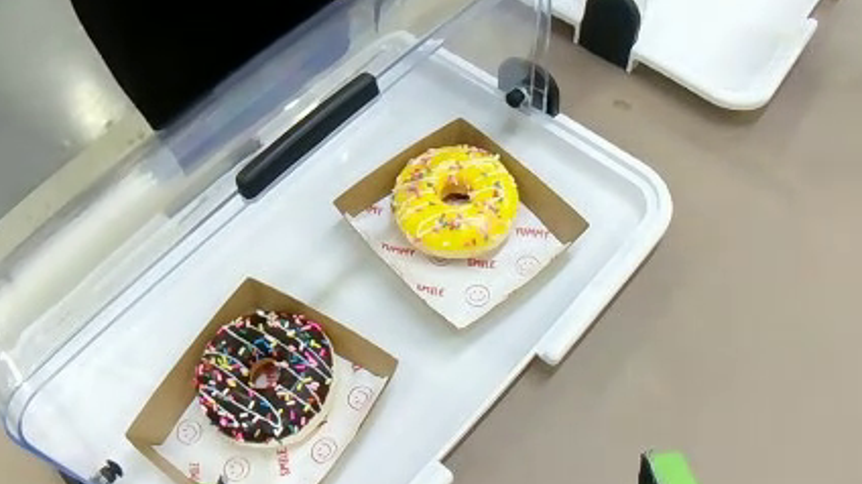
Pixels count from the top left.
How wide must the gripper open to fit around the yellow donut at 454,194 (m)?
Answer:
It measures about 0.091 m.
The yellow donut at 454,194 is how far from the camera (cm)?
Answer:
54.7 cm.
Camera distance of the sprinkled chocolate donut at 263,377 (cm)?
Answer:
Its depth is about 46.6 cm.
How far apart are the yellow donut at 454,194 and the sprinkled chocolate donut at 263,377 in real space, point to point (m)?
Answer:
They're about 0.196 m apart.
